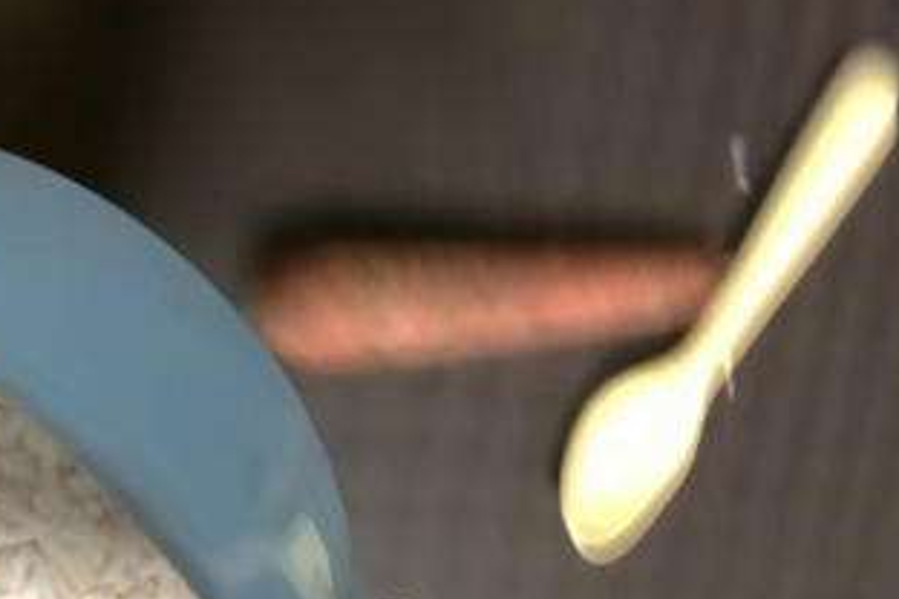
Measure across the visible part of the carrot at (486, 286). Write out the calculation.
True size ≈ 3.0 cm
Opposite edges: (485, 242), (488, 351)
Size in the image = sqrt((488 - 485)^2 + (351 - 242)^2) = 109 px
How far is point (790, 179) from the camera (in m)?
0.266
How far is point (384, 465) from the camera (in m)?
0.250
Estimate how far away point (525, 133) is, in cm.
24.8
